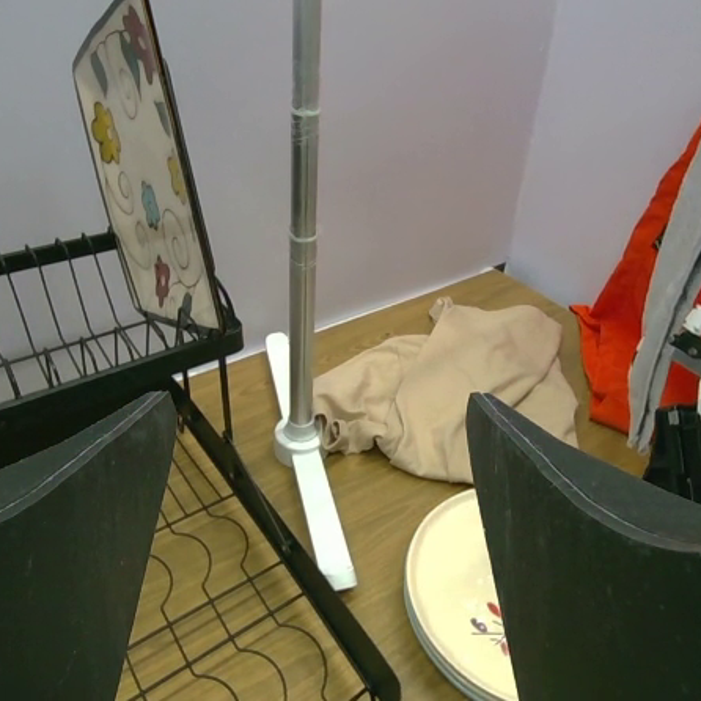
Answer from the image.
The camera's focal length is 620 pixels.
| the round cream-pink ceramic plate seen at column 447, row 571 horizontal offset from tool tip | right by 93mm |
| fingertips → the square floral plate seen at column 118, row 71 | 362mm |
| tool tip to the round cream-pink ceramic plate seen at column 447, row 571 along axis | 96mm |
